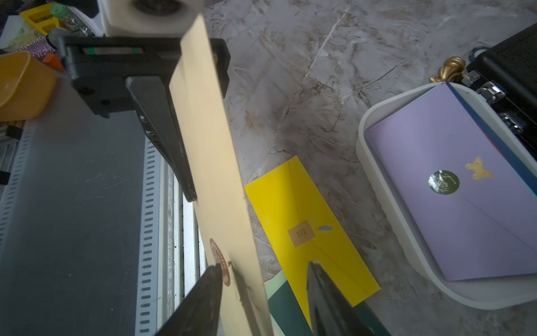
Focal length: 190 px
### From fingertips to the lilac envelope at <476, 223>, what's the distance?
28.2cm.

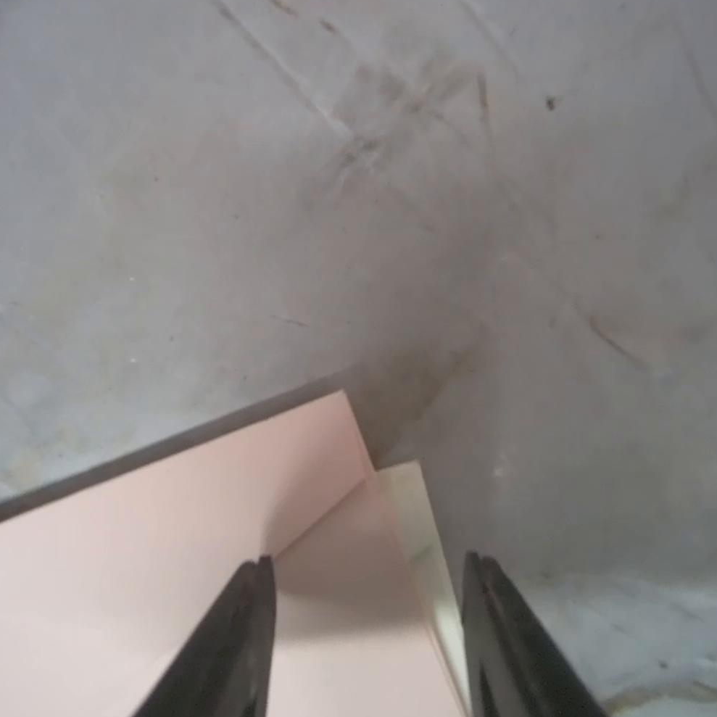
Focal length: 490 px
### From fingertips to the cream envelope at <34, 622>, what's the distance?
7.4cm.

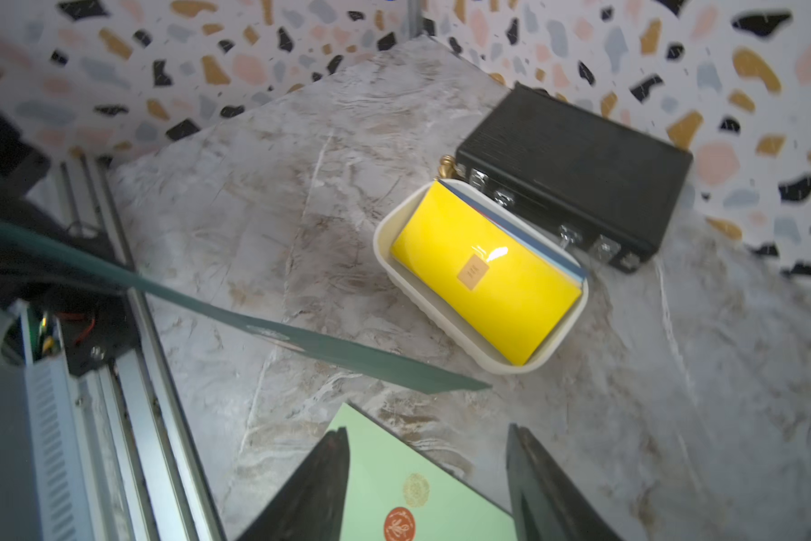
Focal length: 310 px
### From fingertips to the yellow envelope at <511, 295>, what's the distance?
28.1cm.

